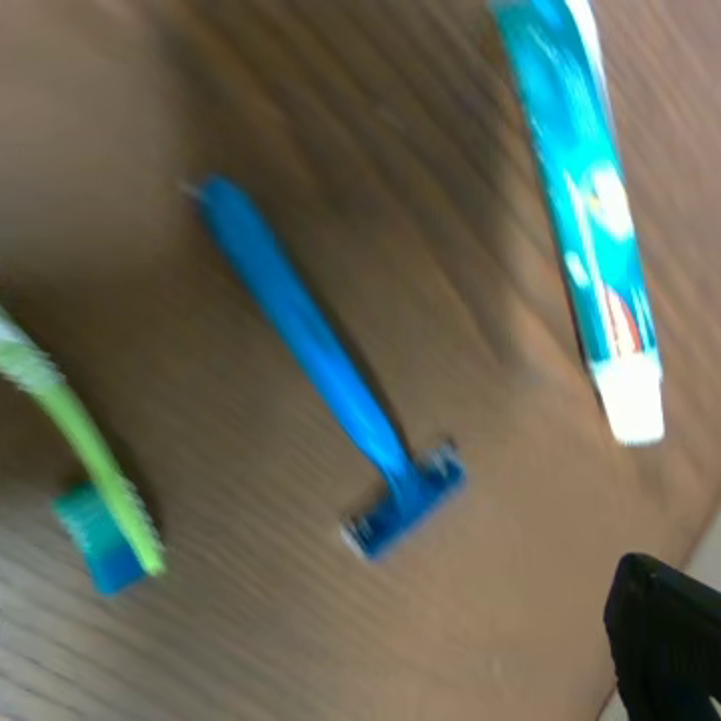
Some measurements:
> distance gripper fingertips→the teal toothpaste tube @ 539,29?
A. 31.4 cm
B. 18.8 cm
B.
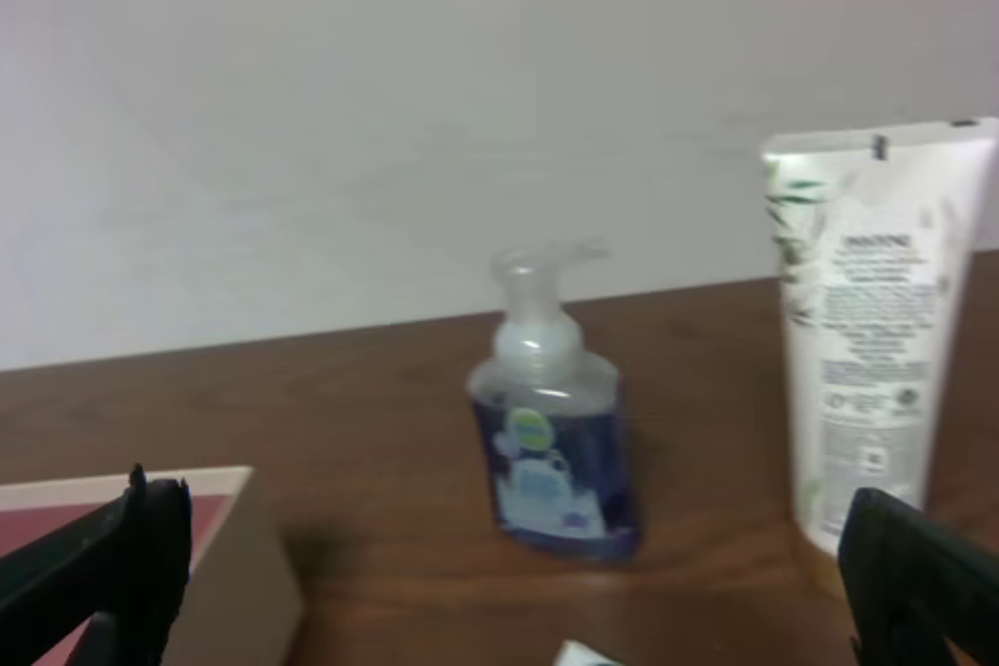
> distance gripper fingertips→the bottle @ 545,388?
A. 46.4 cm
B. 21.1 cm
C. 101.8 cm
B.
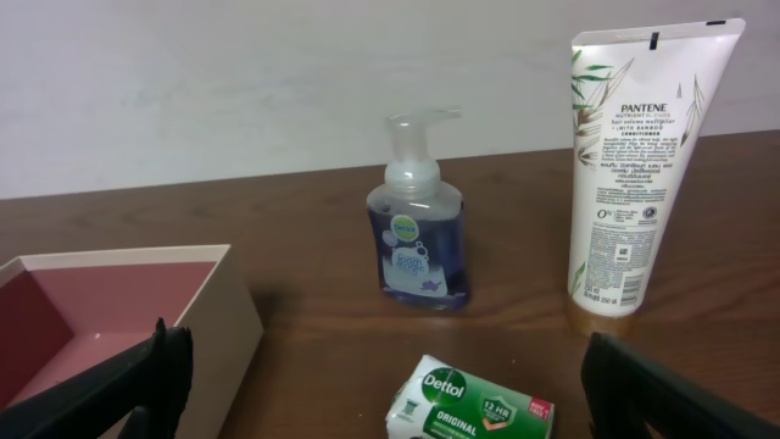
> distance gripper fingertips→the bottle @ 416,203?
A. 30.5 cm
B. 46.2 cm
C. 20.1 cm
C.
